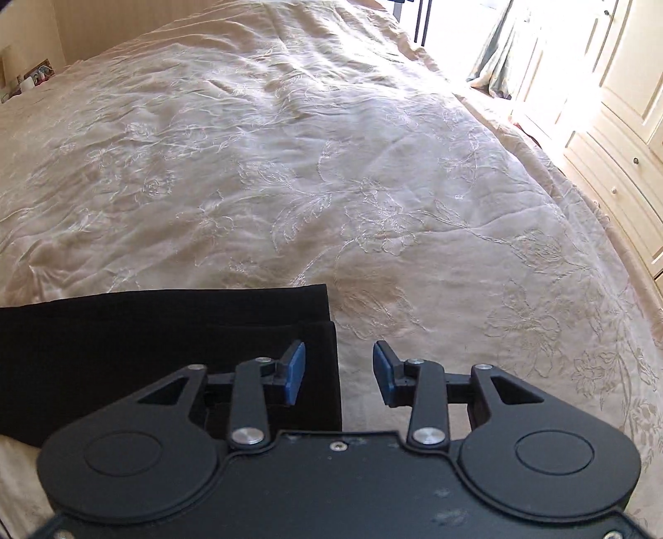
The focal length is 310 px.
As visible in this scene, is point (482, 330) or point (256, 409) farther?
point (482, 330)

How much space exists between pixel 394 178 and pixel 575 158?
1.601m

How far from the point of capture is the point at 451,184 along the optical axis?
12.27 inches

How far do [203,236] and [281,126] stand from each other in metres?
0.202

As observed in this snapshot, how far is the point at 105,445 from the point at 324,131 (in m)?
0.384

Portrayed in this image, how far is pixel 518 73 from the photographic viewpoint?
5.440 ft

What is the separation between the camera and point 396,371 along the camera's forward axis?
9.5 cm

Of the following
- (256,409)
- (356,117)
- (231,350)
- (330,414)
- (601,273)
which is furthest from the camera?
(356,117)

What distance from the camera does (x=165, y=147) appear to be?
0.335m

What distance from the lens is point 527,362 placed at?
0.194 meters

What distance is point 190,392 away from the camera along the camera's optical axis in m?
0.071

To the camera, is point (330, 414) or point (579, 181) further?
point (579, 181)

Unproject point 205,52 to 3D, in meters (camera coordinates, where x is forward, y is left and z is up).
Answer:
(0.595, 0.352, 0.572)

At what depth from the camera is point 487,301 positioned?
0.227m

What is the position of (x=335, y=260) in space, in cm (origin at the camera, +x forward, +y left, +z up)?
(24.7, 0.4, 1.0)

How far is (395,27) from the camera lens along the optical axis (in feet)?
2.459

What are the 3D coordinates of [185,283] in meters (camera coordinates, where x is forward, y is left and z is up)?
(0.226, 0.125, -0.009)

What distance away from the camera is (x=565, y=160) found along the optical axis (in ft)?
4.230

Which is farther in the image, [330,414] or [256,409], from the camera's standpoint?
[330,414]

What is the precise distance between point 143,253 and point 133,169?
15.8 cm

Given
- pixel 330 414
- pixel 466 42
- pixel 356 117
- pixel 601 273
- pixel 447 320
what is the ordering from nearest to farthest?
pixel 330 414 < pixel 447 320 < pixel 601 273 < pixel 356 117 < pixel 466 42

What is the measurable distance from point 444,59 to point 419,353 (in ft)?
8.162

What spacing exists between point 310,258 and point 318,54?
0.572 meters
